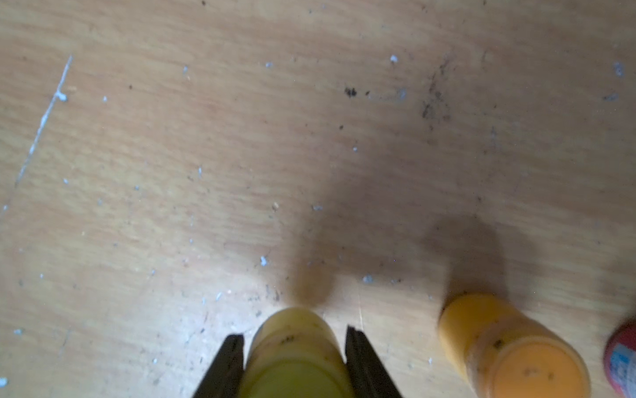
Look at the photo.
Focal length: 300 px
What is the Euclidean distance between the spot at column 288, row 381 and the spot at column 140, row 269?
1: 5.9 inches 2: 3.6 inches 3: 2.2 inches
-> 2
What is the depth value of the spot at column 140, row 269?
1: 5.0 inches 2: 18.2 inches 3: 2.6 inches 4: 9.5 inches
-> 1
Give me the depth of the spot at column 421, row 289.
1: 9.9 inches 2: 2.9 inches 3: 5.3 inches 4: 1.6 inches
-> 3
